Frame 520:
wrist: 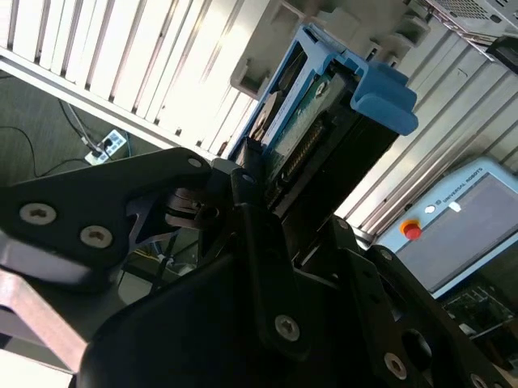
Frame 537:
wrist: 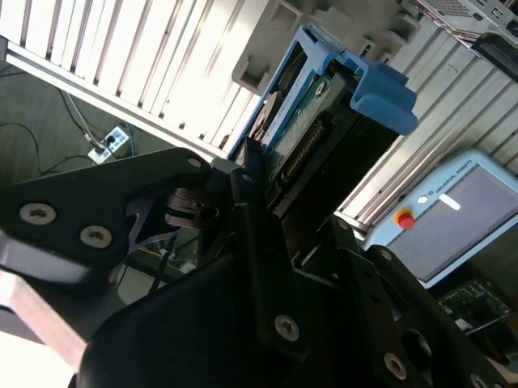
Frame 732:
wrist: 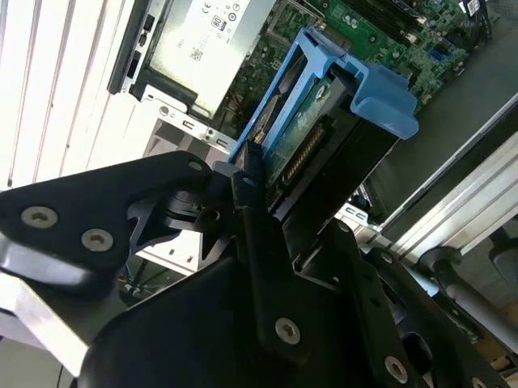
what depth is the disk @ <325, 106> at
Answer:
0.112 meters
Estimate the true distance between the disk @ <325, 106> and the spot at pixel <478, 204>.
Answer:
0.584 meters
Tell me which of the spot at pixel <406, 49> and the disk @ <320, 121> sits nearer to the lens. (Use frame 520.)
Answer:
The disk @ <320, 121>
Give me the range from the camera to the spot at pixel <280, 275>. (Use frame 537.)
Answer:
0.078 meters
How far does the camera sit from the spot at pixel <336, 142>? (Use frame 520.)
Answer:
0.105 meters
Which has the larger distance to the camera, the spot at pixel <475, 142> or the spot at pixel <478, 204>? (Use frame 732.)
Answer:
The spot at pixel <478, 204>
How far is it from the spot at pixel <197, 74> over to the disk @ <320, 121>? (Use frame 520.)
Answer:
0.441 meters
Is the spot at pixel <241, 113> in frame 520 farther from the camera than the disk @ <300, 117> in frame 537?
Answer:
Yes
